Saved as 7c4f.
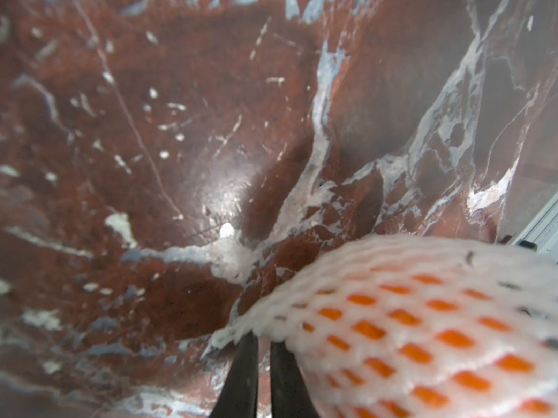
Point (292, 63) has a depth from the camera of 7.0 cm.
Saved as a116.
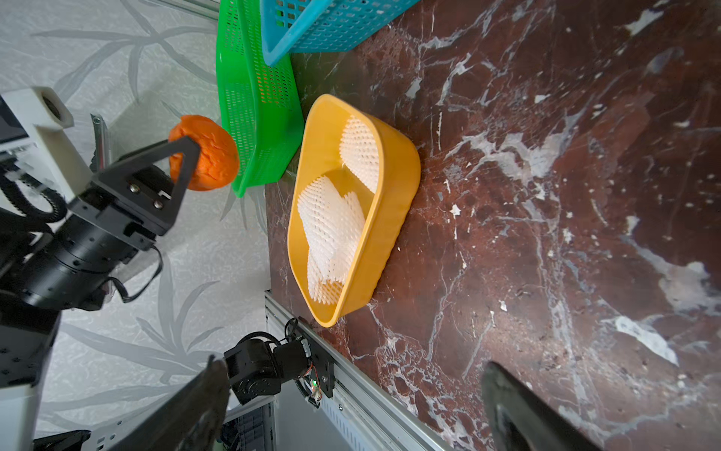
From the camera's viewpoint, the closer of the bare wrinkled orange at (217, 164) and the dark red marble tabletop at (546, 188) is the dark red marble tabletop.
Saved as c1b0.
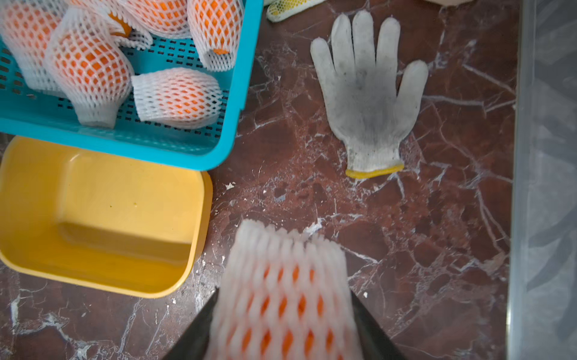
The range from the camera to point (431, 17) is 29.5 cm.
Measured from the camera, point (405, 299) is 28.9 cm away.
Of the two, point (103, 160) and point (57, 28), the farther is point (103, 160).
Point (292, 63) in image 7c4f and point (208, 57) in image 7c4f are 2.5 cm apart.
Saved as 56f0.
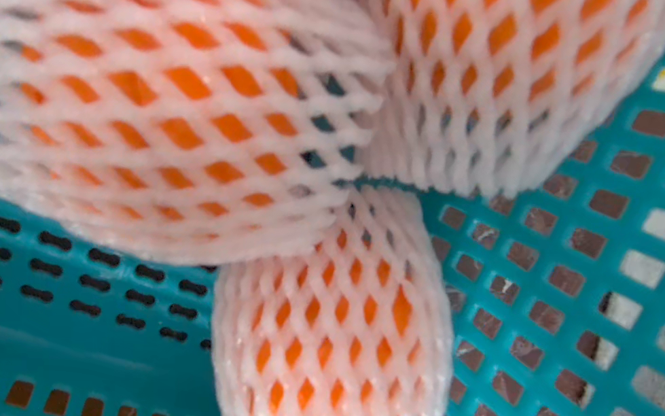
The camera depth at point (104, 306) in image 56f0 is 14.7 cm.
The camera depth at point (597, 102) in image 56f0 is 10.3 cm.
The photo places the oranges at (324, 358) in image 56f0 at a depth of 11.0 cm.
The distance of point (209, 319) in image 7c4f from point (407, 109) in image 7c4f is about 11.2 cm.
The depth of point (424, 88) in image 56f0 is 10.2 cm.
